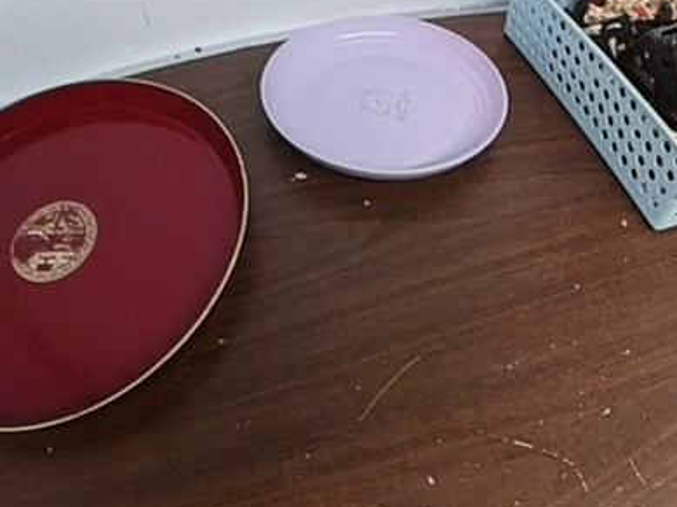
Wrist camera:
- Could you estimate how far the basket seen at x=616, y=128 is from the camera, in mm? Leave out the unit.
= 417
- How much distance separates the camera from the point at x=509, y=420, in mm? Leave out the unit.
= 330
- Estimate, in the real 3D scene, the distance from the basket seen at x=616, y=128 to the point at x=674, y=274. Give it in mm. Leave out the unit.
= 123
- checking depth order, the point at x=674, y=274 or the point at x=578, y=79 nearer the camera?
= point at x=674, y=274
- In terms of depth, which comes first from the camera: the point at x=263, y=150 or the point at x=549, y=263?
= point at x=549, y=263
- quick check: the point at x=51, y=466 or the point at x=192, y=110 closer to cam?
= point at x=51, y=466
